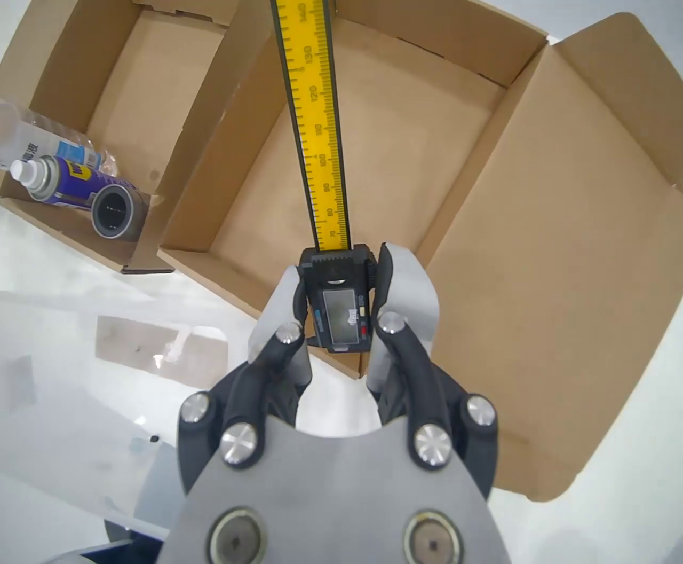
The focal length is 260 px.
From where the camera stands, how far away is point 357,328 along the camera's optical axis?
137 millimetres

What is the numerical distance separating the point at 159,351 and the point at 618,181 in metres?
0.507

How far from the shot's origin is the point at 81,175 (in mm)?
226

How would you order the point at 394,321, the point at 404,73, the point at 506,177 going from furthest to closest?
the point at 404,73, the point at 506,177, the point at 394,321

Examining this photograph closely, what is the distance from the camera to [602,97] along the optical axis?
199mm

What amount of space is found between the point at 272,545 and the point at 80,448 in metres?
0.477

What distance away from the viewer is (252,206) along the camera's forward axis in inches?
11.05

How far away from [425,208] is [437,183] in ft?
0.088

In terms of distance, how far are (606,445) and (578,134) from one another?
1.017ft

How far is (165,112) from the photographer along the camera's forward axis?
0.959ft

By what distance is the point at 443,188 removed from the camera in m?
0.257

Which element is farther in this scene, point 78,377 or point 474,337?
point 78,377

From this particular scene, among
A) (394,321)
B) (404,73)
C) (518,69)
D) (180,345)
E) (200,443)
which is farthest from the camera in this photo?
(180,345)

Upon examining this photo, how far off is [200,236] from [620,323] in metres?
0.429

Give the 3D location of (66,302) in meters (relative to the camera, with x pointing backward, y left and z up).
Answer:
(-0.313, 0.360, -0.040)

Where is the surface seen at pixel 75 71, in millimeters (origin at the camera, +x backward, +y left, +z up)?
(-270, 320, 242)

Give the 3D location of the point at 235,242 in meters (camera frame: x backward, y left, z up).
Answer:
(-0.283, 0.116, 0.033)

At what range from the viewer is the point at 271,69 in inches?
9.22

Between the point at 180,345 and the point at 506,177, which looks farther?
the point at 180,345

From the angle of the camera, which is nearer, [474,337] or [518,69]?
[474,337]

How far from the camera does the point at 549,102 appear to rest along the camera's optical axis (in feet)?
0.629

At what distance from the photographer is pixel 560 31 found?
244 mm

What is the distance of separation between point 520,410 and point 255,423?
0.833 ft
